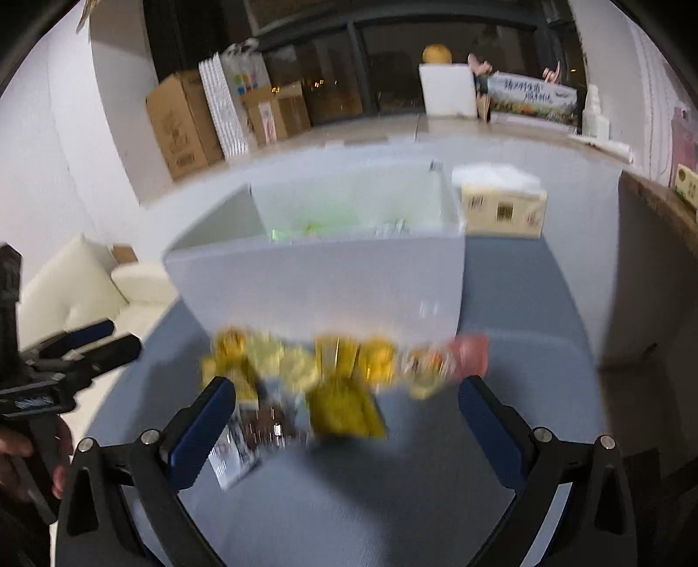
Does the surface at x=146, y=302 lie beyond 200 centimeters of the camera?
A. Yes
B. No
B.
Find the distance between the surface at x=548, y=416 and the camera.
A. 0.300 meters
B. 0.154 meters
B.
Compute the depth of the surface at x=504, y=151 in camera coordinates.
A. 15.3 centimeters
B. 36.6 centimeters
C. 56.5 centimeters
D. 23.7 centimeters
B.
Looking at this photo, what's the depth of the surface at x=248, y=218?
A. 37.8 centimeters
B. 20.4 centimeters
A.
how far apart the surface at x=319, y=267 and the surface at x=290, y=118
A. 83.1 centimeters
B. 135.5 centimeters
A.
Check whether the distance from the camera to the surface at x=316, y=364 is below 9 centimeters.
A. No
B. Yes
A.
